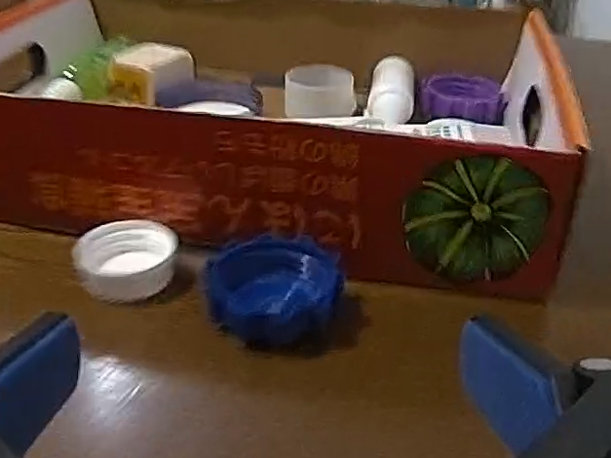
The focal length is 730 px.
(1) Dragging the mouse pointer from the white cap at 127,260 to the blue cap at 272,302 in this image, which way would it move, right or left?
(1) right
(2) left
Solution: 1
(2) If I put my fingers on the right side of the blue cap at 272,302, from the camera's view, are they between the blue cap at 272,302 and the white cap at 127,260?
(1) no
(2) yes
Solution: 1
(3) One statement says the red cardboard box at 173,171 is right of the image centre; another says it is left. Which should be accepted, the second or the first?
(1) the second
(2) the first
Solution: 1
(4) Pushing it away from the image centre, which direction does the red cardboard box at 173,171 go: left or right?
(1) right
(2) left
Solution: 2
